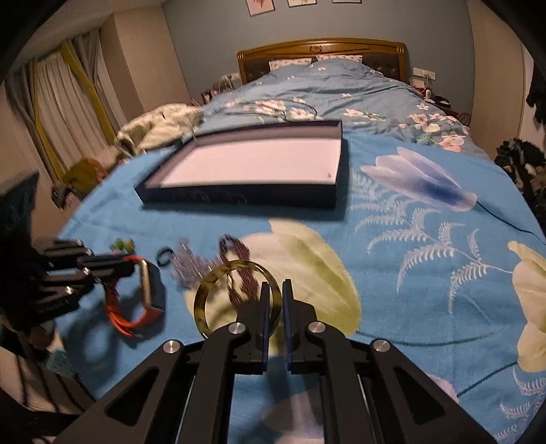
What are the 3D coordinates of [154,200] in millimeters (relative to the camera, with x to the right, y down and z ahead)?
(-182, -55, 279)

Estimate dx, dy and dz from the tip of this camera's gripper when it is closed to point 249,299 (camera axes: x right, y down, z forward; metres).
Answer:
(-0.019, 0.010, 0.021)

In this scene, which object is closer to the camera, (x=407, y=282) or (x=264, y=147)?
(x=407, y=282)

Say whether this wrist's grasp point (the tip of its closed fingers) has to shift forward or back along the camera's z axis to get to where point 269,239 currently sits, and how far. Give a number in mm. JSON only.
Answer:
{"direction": "forward", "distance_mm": 60}

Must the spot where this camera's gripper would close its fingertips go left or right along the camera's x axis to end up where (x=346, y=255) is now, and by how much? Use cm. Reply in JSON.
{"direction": "right", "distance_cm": 5.8}

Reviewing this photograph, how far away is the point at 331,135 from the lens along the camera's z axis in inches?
11.93

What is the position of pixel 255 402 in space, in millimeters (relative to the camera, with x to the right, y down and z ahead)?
(-12, 104, 101)

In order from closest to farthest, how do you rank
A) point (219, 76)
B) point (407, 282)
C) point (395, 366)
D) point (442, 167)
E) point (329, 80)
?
point (395, 366), point (407, 282), point (442, 167), point (329, 80), point (219, 76)

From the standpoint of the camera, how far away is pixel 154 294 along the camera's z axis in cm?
14.9

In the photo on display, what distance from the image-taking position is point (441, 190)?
0.606 ft

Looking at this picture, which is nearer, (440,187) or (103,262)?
(103,262)

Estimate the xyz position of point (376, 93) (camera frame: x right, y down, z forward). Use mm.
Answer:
(563, -784, 850)

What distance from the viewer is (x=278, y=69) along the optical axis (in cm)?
153.9

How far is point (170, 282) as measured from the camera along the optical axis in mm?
178

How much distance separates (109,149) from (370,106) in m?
2.610

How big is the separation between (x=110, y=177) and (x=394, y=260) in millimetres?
676

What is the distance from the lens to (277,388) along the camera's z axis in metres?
0.105

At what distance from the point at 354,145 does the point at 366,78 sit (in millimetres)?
1486

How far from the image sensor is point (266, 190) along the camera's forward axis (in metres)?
0.206

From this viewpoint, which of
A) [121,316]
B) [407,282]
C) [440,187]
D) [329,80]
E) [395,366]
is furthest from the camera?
[329,80]

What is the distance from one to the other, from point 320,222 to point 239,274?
0.087 m

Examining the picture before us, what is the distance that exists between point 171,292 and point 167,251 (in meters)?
0.054

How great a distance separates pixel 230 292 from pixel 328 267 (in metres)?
0.078

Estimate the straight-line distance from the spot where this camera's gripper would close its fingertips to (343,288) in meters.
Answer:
0.051

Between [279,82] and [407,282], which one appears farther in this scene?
[279,82]

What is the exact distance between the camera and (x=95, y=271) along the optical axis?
0.433 feet

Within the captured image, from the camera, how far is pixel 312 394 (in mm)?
99
